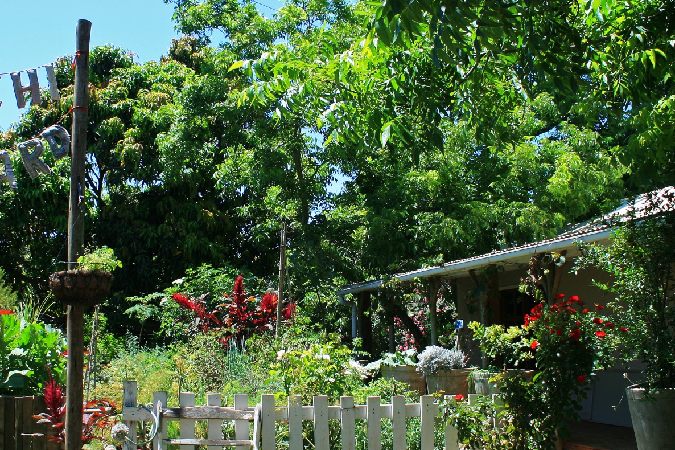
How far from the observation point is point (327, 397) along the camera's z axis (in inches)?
203

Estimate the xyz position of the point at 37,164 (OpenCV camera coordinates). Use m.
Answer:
(-2.43, -0.49, 5.62)

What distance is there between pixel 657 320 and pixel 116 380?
659 centimetres

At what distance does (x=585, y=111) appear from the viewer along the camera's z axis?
1060cm

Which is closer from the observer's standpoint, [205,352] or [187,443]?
[187,443]

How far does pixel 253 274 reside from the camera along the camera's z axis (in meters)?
18.3

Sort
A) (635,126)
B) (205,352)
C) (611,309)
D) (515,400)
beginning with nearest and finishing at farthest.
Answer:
(515,400) < (635,126) < (611,309) < (205,352)

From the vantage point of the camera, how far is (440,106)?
5.47 metres

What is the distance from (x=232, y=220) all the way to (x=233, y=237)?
62 centimetres

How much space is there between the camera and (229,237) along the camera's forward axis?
19.1 meters

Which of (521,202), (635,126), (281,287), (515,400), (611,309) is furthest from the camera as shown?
(521,202)

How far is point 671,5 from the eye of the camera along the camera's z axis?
5293mm

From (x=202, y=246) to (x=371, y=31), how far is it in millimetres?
14101

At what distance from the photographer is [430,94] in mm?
5506

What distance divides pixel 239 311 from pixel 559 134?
9020 millimetres

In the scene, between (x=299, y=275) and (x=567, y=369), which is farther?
(x=299, y=275)

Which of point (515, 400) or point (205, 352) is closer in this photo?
point (515, 400)

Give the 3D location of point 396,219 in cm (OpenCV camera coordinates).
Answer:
(111, -10, 1378)

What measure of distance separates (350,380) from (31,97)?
3.50m

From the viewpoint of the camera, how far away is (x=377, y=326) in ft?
59.6

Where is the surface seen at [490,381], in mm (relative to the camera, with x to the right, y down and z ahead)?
(1083, 1117, 5185)

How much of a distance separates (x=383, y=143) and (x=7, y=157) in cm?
296

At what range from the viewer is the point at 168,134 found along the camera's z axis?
17109 mm
